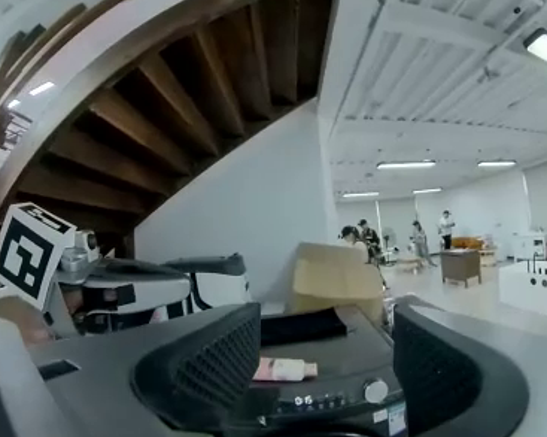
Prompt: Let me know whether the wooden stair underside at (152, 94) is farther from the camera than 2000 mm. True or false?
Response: False

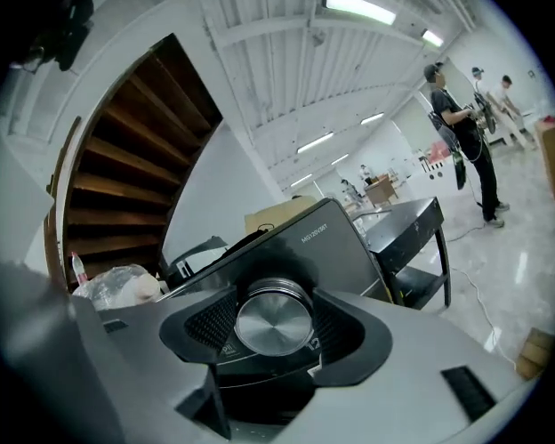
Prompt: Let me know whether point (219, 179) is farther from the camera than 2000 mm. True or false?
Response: False

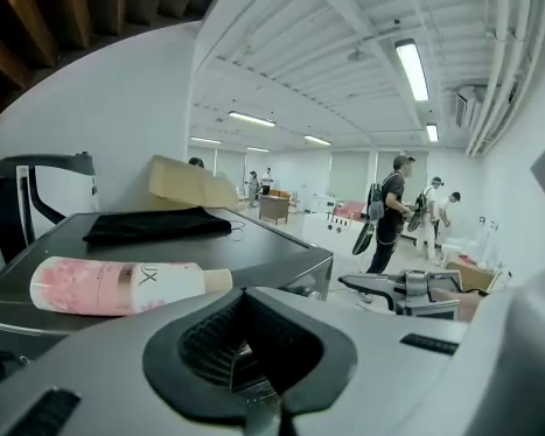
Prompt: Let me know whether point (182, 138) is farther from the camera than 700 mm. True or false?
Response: True

